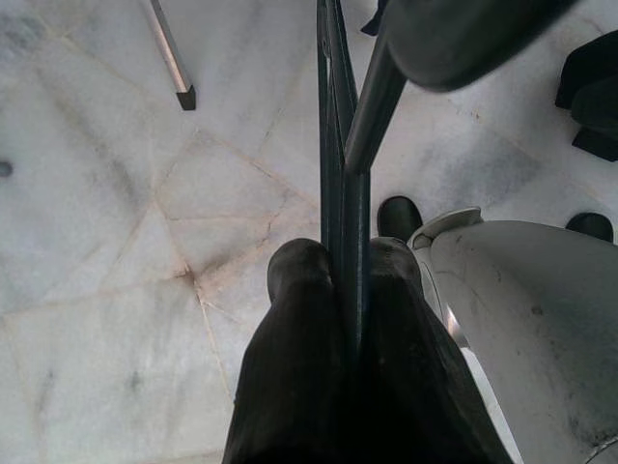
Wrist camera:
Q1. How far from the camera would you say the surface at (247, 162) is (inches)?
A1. 24.6

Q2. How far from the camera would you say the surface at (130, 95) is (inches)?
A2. 24.7

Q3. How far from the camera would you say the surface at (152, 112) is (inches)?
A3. 24.7

